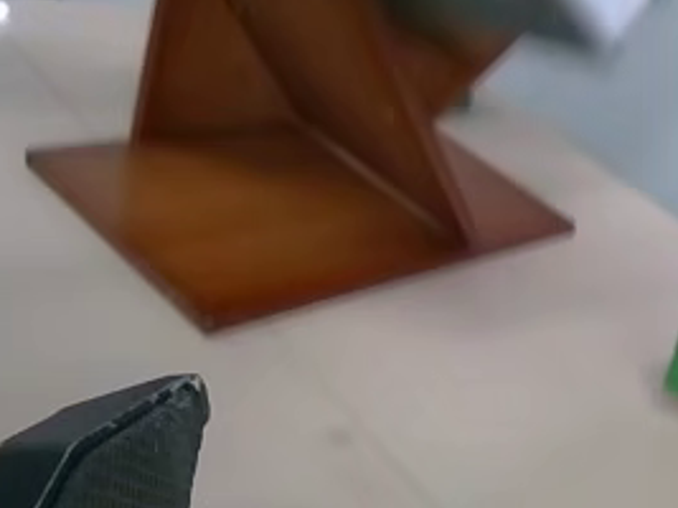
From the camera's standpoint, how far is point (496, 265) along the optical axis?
0.542 meters

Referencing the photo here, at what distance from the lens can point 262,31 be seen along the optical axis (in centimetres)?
53.3

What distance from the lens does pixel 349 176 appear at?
0.571 m

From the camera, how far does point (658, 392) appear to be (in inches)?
18.19

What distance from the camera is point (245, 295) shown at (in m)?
0.446

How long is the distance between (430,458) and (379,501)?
3.7 centimetres

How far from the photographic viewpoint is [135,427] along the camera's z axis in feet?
0.288

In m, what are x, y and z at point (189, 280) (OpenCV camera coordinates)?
(-0.064, 0.012, 0.445)

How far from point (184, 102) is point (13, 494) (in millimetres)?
498

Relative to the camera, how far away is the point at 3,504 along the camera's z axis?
0.074 m

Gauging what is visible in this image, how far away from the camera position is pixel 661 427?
0.436m

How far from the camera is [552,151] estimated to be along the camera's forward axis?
729 mm

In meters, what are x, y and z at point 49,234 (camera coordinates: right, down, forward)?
(-0.128, -0.008, 0.466)

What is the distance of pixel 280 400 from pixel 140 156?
190mm

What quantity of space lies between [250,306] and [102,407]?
34.7 centimetres

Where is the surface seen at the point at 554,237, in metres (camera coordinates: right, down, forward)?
(0.130, -0.010, 0.591)
